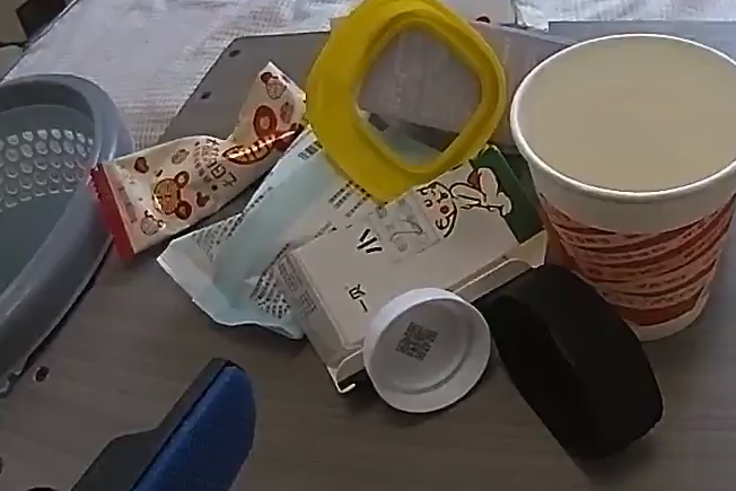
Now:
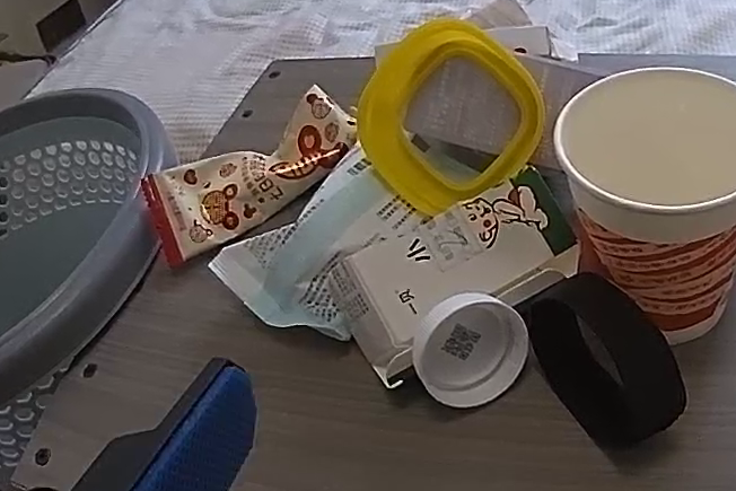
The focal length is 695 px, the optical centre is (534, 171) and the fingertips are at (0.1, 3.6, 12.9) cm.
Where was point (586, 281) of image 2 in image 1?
[552, 274]
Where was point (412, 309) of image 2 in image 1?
[363, 307]
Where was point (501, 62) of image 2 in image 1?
[460, 33]
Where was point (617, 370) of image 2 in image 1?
[586, 375]
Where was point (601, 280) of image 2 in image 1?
[567, 273]
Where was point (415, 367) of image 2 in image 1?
[367, 370]
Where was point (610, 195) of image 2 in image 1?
[574, 182]
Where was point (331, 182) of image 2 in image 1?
[281, 167]
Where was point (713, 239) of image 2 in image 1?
[691, 228]
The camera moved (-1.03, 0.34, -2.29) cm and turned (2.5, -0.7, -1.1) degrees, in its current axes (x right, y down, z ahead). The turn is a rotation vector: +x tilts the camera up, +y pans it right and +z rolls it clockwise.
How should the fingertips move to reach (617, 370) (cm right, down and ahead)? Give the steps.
In image 1: (586, 375)
Lens distortion: small
Without the rotation = (586, 375) rotated by (-2.5, 0.7, 1.1) degrees = (591, 410)
Parallax in y = 410 - 370 = 40 px
Pixels from centre = 410 - 171 = 239 px
Depth = (focal length * move down - pixels from centre * move ahead) / parallax = (695 * 0.34 - 239 * (-2.29)) / 40 = (236.3 - (-547.31)) / 40 = 783.61 / 40 = 19.6 cm
Right of the camera: about 2.4 cm
Down from the camera: about 5.8 cm
Offset = (right, down, depth) - fingertips = (2.4, 5.8, 19.6) - (0.1, 3.6, 12.9) = (2.3, 2.2, 6.7) cm
Between the fingers? no
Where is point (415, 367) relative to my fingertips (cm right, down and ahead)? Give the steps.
In image 1: (367, 370)
Lens distortion: too large to triangulate
Depth by eye: about 21.9 cm
Right of the camera: about -3.9 cm
Down from the camera: about 6.4 cm
Offset = (right, down, depth) - fingertips = (-3.9, 6.4, 21.9) - (0.1, 3.6, 12.9) = (-4.0, 2.8, 9.0) cm
Between the fingers? no
